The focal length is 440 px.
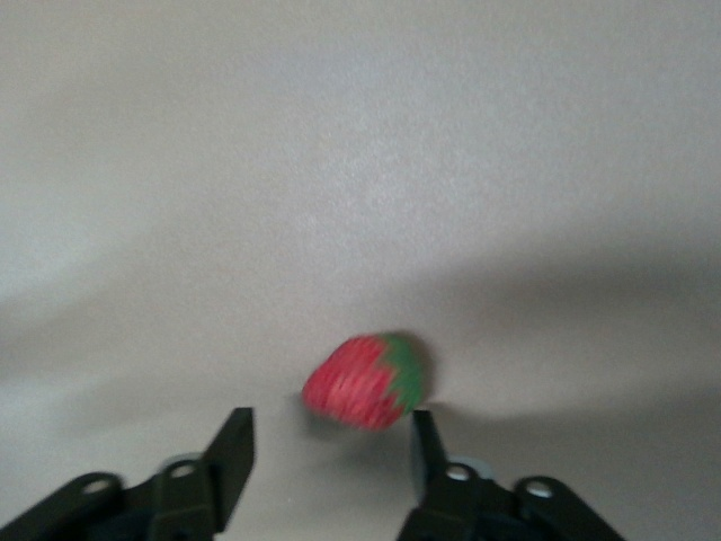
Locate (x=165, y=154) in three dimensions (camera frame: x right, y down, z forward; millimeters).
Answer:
(-88, -52, 193)

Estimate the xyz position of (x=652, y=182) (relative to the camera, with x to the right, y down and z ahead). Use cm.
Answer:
(9.2, -2.9, 13.7)

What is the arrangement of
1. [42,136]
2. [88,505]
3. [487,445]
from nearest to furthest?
[88,505] < [487,445] < [42,136]

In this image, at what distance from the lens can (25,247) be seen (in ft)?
0.740

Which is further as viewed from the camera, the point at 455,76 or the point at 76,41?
the point at 76,41

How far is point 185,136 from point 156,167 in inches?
0.81

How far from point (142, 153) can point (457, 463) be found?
182mm

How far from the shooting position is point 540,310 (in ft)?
0.494

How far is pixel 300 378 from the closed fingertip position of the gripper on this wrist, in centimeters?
2.9

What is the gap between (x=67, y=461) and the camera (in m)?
0.230

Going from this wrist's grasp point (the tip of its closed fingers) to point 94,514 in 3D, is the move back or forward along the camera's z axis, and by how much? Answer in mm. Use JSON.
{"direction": "back", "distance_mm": 66}

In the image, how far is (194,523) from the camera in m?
0.089

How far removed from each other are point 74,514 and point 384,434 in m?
0.106

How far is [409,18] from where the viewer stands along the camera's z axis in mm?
155

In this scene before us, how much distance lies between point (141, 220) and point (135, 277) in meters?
0.027

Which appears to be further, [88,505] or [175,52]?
[175,52]

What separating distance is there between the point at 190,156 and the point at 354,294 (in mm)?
94

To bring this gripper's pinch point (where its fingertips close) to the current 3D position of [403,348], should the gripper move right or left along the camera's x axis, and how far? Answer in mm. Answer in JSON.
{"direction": "right", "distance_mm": 26}

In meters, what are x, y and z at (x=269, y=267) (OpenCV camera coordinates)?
(-0.039, -0.002, 0.182)

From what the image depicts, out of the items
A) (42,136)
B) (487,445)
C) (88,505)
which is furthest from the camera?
(42,136)

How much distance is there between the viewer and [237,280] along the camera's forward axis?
187mm

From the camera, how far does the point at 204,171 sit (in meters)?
0.187

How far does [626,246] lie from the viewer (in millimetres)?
141

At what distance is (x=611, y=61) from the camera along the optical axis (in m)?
0.137

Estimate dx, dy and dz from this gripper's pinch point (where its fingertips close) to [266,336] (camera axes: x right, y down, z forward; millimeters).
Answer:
(-30, -32, 22)

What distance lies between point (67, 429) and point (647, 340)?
270 mm

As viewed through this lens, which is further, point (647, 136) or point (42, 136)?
point (42, 136)
